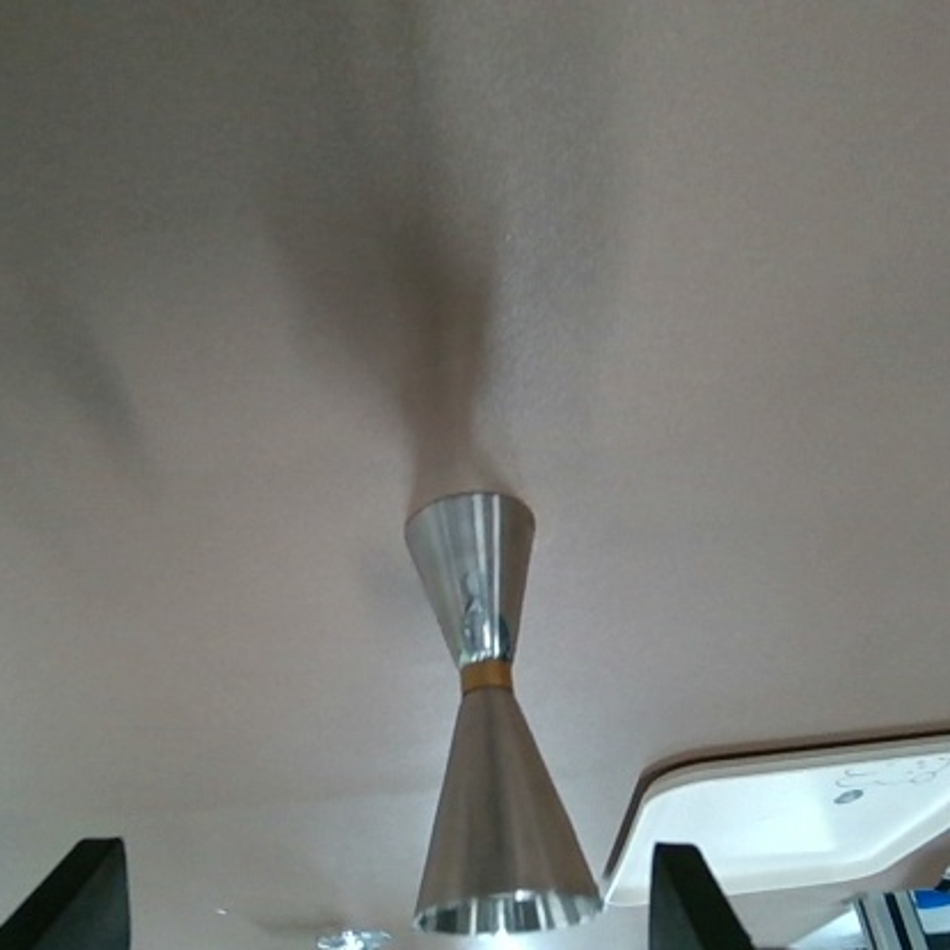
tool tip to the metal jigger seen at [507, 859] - 0.05 m
